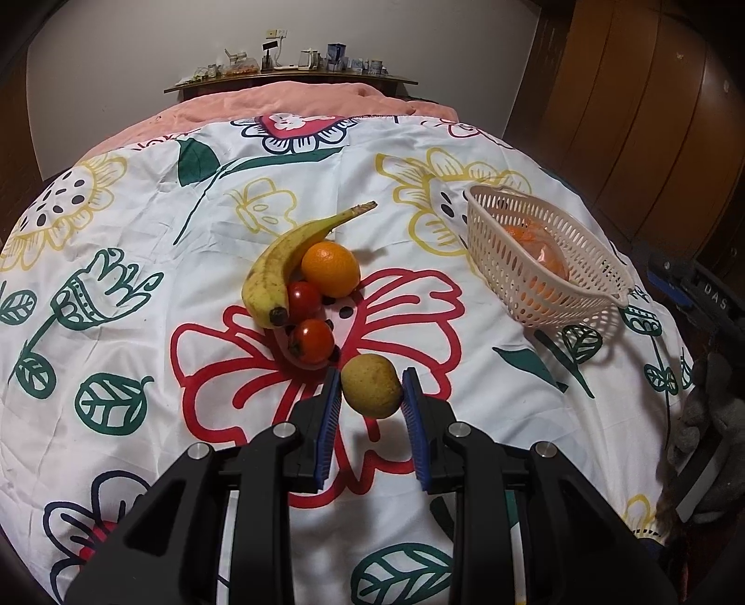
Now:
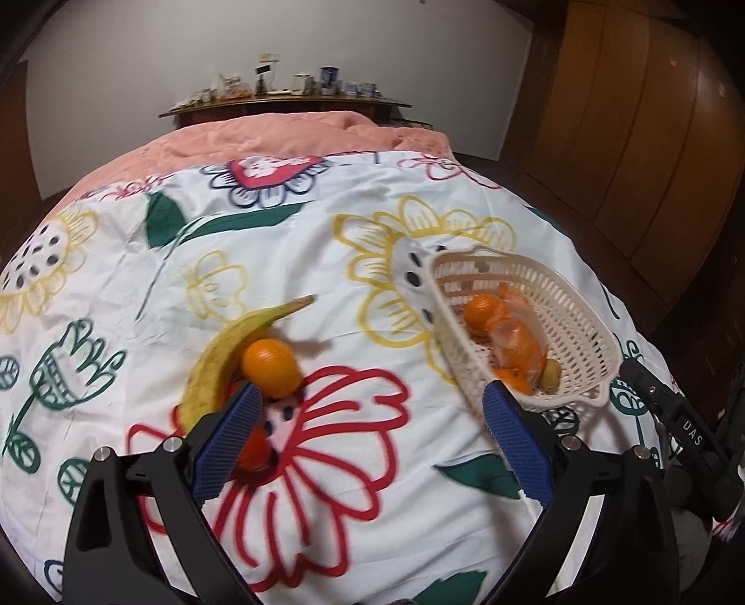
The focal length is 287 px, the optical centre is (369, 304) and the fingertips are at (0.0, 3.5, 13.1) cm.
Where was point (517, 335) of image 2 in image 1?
[544, 253]
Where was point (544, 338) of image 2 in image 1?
[565, 261]
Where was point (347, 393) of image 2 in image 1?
[406, 290]
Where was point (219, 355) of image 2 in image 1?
[281, 253]
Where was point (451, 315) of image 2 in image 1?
[497, 224]
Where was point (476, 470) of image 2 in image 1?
[528, 358]
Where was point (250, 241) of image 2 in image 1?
[296, 172]
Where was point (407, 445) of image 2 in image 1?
[466, 332]
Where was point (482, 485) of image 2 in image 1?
[535, 370]
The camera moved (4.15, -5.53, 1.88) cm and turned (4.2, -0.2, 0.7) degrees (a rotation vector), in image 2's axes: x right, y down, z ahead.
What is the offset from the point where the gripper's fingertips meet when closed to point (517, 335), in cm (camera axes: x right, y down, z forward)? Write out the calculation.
Match in image 1: (544, 253)
Lens distortion: too large to triangulate
Depth by eye ~ 20.1 cm
Right of the camera ~ 11.5 cm
Down from the camera ~ 2.4 cm
From the fingertips = (right, down, depth) - fingertips = (11.5, 2.4, 20.1) - (0.0, 3.5, 13.1) = (11.5, -1.1, 7.0) cm
If I closed now, would that point be between the fingertips? no
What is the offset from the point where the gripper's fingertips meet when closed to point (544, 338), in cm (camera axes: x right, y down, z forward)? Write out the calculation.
Match in image 1: (565, 261)
Lens distortion: too large to triangulate
Depth by eye ~ 21.3 cm
Right of the camera ~ 15.1 cm
Down from the camera ~ 2.9 cm
From the fingertips = (right, down, depth) - fingertips = (15.1, 2.9, 21.3) - (0.0, 3.5, 13.1) = (15.1, -0.6, 8.2) cm
If I closed now, would that point be between the fingertips? no
